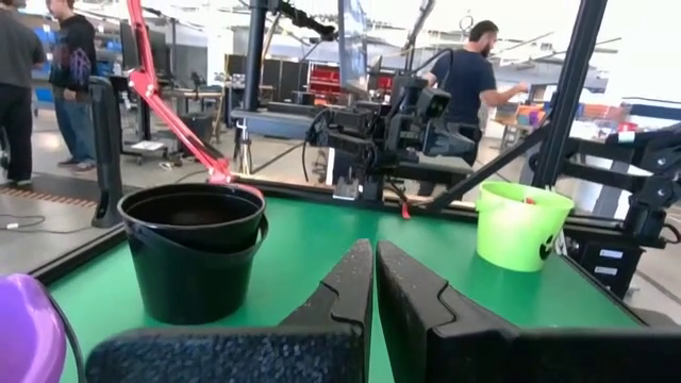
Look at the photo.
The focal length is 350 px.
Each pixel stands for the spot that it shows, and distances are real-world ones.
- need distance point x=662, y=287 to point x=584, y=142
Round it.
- 2.6 meters
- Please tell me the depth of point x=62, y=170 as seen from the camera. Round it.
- 3.5 meters
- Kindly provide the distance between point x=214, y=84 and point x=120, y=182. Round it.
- 2.9 meters
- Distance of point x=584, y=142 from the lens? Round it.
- 0.8 meters
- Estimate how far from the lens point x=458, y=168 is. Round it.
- 1.1 meters
